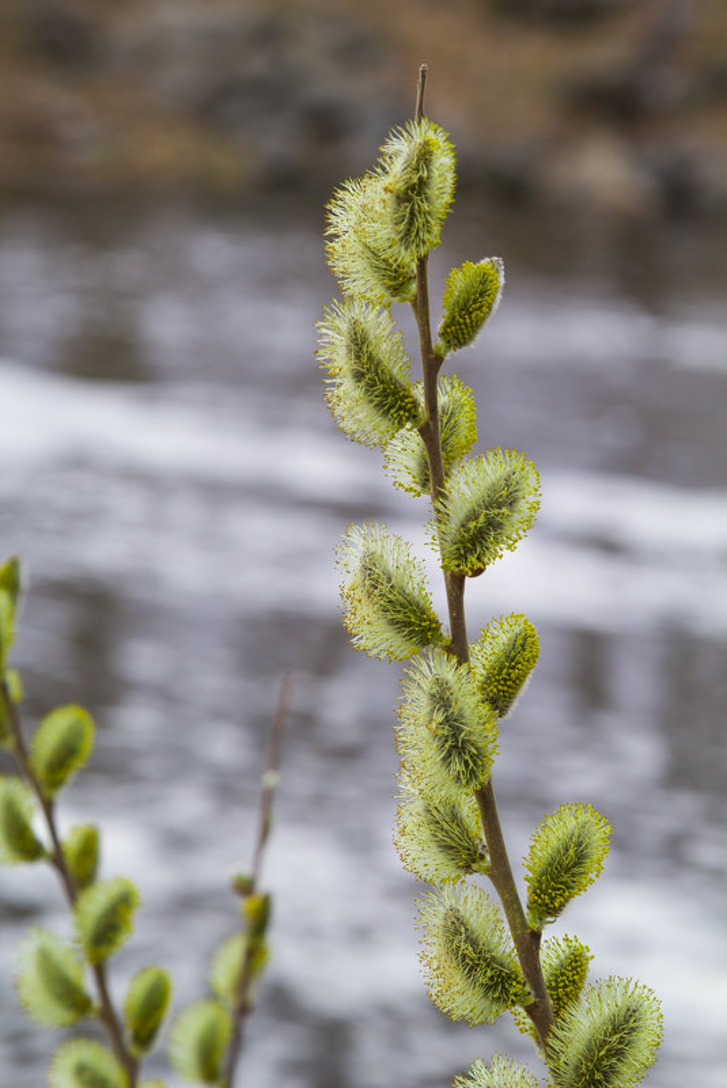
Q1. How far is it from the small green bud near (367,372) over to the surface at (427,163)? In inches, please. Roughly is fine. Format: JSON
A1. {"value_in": 2}

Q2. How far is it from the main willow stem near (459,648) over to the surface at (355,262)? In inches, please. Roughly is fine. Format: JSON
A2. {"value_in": 3}

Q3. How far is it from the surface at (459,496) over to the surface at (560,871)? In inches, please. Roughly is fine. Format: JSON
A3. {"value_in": 3}

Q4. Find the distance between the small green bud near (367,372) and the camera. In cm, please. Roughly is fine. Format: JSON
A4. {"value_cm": 40}

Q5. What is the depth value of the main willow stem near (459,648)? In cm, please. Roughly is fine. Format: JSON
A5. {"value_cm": 39}

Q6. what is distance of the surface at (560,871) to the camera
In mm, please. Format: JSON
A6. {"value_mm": 409}

